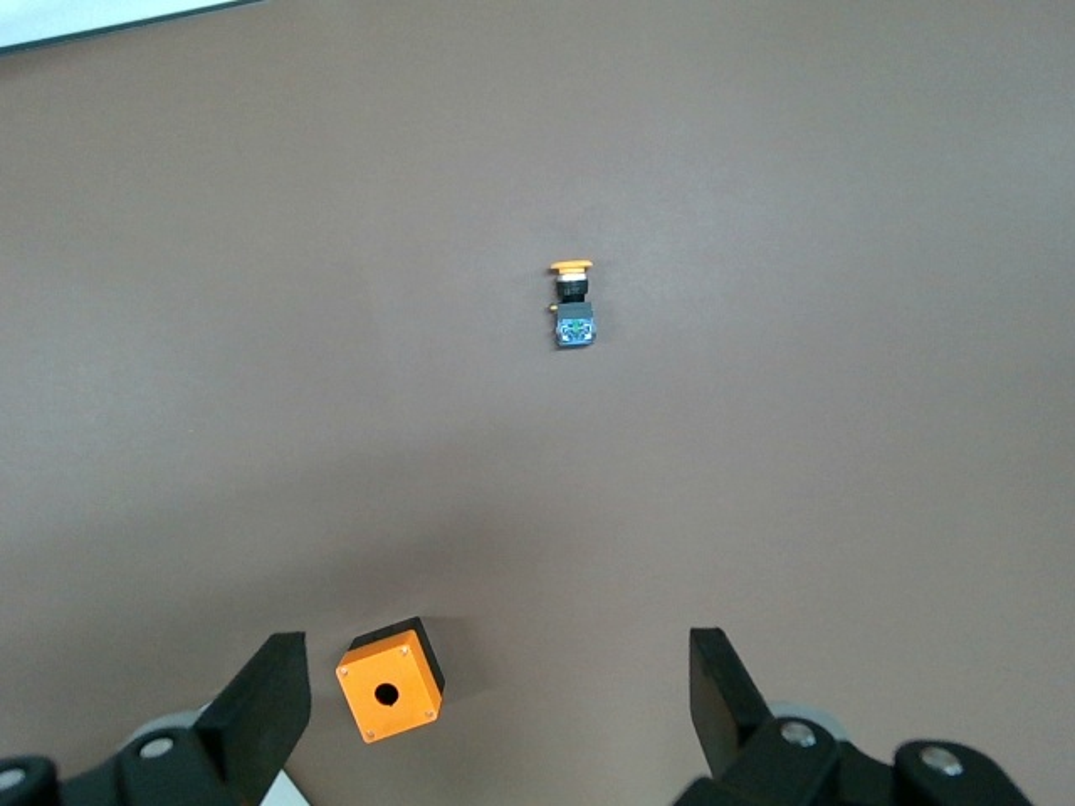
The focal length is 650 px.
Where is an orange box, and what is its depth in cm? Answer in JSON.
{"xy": [390, 675], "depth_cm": 58.8}
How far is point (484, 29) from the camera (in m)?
0.597
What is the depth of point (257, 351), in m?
0.622
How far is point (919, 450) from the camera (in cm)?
64.1
